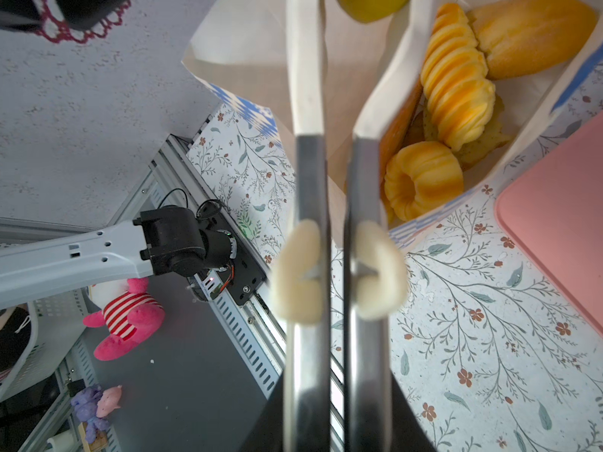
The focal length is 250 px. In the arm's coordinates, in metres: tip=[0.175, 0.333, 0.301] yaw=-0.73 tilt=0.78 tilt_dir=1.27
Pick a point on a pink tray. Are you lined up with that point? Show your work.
Pink tray: pixel (600, 214)
Where the gripper would land if lowered vertically: (335, 363)
Error right in the picture ≈ 0.214 m
Error up in the picture ≈ 0.096 m
Picture right, in the arm's axes = (cos(yaw), sin(yaw)) = (cos(-0.73), sin(-0.73)) = (0.745, -0.667)
Picture up, in the arm's axes = (-sin(yaw), cos(yaw)) = (0.667, 0.745)
Move = error right × picture right + error up × picture up = 0.214 × (0.745, -0.667) + 0.096 × (0.667, 0.745) = (0.223, -0.071) m
Target = tip + move = (0.175, 0.333) + (0.223, -0.071) = (0.398, 0.262) m
Length of the move = √(0.223² + (-0.071)²) = 0.234 m
Lined up (within 0.02 m)? 0.234 ≥ 0.02, so no
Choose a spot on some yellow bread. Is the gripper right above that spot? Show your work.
Yellow bread: pixel (530, 33)
Where the gripper would land if lowered vertically: (335, 363)
Error right in the picture ≈ 0.126 m
Error up in the picture ≈ 0.220 m
Picture right, in the arm's axes = (cos(yaw), sin(yaw)) = (cos(-0.73), sin(-0.73)) = (0.745, -0.667)
Picture up, in the arm's axes = (-sin(yaw), cos(yaw)) = (0.667, 0.745)
Move = error right × picture right + error up × picture up = 0.126 × (0.745, -0.667) + 0.220 × (0.667, 0.745) = (0.241, 0.080) m
Target = tip + move = (0.175, 0.333) + (0.241, 0.080) = (0.416, 0.413) m
Length of the move = √(0.241² + 0.080²) = 0.254 m
Lined up (within 0.02 m)? 0.254 ≥ 0.02, so no
